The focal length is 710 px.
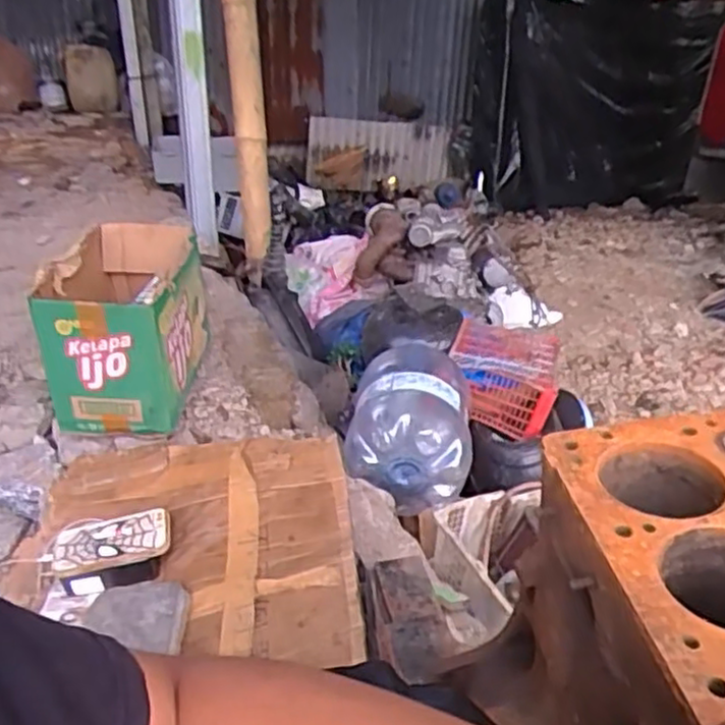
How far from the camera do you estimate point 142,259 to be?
4.375 ft

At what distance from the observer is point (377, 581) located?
1.001m

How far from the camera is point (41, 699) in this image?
0.958ft

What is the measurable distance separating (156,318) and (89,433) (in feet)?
0.840

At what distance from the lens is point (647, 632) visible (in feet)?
1.199

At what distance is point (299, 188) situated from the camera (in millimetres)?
2410

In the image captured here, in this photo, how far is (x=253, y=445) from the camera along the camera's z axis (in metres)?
1.121

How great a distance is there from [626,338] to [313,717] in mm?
2705

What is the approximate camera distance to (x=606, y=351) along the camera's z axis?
9.142 feet

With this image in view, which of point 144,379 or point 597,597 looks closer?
point 597,597

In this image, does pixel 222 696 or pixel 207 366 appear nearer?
pixel 222 696

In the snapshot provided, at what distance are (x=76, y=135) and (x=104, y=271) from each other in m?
1.504

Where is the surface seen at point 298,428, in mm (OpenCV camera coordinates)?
(-128, 132, 1431)

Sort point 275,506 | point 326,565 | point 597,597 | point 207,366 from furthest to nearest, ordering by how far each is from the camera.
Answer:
1. point 207,366
2. point 275,506
3. point 326,565
4. point 597,597

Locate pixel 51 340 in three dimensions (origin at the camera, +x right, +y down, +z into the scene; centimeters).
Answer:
(-47.8, -3.4, 109.9)

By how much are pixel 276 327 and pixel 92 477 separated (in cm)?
90.8

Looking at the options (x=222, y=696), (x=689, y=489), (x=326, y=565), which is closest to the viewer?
(x=222, y=696)

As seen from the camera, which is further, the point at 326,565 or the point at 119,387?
the point at 119,387

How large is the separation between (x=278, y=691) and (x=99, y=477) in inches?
31.81

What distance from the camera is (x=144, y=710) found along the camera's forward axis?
1.095ft

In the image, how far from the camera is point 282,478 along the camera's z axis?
107.2 cm

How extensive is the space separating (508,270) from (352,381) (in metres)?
0.795

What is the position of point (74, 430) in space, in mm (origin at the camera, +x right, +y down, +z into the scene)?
(-479, 113, 1190)
